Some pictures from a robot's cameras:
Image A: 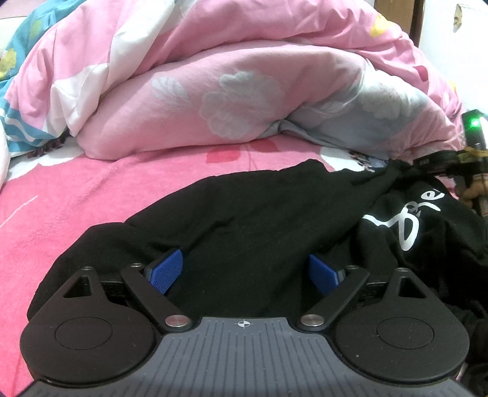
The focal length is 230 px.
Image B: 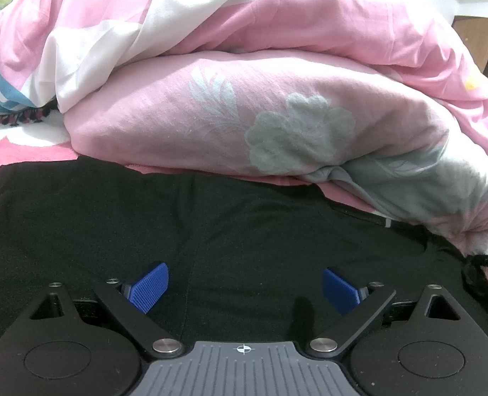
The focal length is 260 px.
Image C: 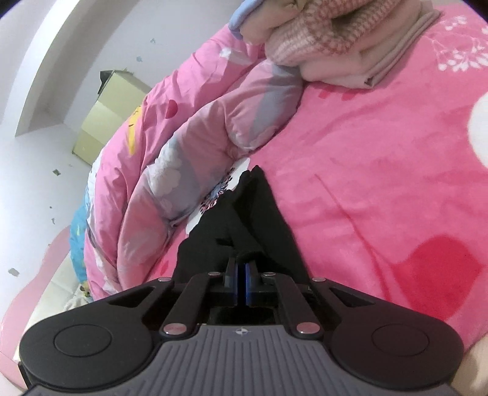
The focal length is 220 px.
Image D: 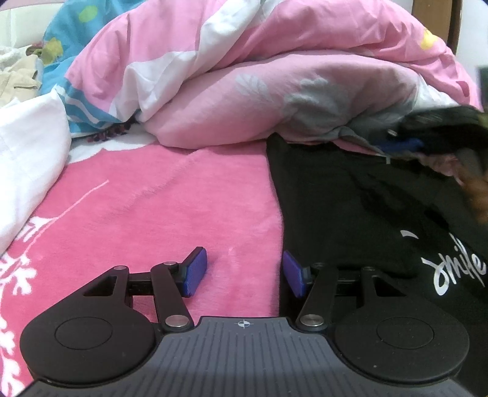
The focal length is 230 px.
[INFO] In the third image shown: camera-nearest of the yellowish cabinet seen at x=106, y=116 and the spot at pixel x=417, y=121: the spot at pixel x=417, y=121
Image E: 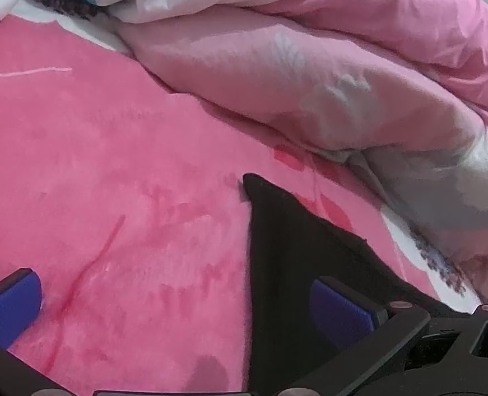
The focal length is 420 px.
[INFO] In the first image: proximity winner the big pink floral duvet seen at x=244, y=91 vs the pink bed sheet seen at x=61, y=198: the pink bed sheet
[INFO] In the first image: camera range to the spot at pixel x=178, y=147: 27.6 cm
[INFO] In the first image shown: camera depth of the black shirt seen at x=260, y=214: 17.3 cm
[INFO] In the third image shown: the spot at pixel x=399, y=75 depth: 19.4 cm
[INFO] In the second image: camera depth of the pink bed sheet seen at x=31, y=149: 17.8 cm
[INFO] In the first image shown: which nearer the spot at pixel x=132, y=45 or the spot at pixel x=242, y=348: the spot at pixel x=242, y=348
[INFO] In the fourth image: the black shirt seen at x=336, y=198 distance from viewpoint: 19.4 cm
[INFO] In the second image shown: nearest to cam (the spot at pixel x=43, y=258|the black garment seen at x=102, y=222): the spot at pixel x=43, y=258
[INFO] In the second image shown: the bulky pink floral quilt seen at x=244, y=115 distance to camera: 19.2 cm
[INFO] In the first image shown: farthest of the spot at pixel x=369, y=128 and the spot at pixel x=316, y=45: the spot at pixel x=369, y=128
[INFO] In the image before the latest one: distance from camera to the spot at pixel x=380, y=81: 24.4 cm
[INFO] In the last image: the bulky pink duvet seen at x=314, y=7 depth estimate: 35.4 cm
